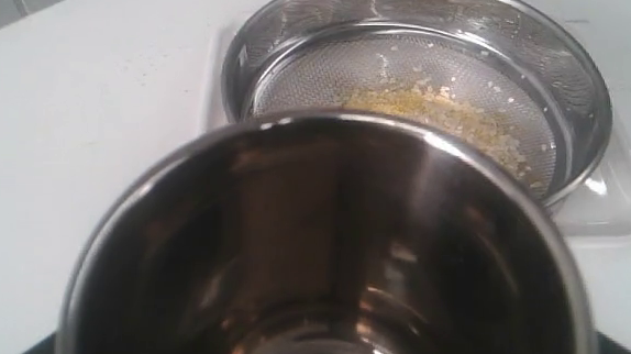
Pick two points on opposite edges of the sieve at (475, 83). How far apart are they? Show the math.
Actual span ≈ 21.3 cm
Endpoints: (246, 22), (611, 120)
Span in the image = √((611 - 246)² + (120 - 22)²) = 378 px
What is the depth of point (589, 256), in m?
0.298
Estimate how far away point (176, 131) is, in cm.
35.5
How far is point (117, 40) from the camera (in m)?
0.412
